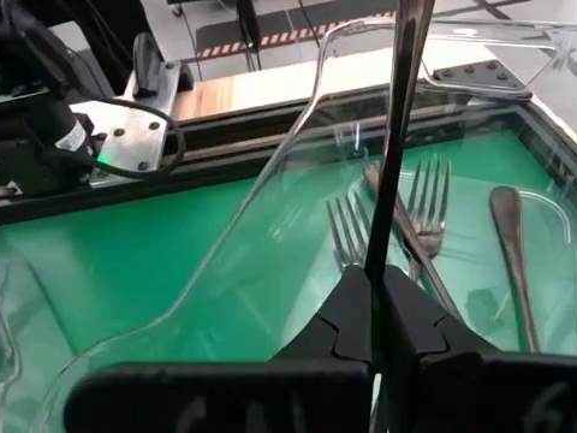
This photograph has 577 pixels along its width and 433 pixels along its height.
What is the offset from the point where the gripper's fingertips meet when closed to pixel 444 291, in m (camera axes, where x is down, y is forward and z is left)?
(0.025, 0.111, -0.070)

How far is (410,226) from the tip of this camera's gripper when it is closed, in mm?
158

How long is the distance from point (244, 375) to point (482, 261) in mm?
235

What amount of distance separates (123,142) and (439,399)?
33.0 cm

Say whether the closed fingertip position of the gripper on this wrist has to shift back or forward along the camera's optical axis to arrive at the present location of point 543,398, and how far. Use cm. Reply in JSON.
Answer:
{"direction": "back", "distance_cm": 7.6}

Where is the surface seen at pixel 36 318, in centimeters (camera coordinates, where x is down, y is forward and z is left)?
(6.2, 25.0, 15.2)

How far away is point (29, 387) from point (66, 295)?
60 millimetres

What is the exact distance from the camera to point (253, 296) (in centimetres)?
24.2

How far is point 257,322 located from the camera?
0.752ft

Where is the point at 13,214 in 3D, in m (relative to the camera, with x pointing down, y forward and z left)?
(-0.001, 0.318, 0.210)

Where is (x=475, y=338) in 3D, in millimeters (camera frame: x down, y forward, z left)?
(21, 64, -32)

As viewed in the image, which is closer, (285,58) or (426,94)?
(426,94)

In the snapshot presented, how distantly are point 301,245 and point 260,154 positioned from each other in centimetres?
9.1

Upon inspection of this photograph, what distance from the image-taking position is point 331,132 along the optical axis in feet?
1.070

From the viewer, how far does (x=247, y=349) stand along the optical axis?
0.220 meters

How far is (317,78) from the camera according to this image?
386mm

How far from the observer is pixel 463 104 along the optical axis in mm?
321

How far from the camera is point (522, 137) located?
296 mm

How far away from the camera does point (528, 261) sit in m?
0.225

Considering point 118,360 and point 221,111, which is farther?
point 221,111

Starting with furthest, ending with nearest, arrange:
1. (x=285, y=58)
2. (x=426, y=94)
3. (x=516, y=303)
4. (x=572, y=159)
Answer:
(x=285, y=58) > (x=426, y=94) > (x=572, y=159) > (x=516, y=303)

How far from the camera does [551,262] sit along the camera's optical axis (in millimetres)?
223

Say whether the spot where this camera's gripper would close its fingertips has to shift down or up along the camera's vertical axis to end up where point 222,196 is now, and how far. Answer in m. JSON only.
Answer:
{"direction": "up", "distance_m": 0.034}

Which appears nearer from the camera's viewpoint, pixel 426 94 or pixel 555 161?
pixel 555 161

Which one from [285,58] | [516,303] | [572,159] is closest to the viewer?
[516,303]

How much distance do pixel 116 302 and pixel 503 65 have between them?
0.378 meters

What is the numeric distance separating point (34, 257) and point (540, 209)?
355mm
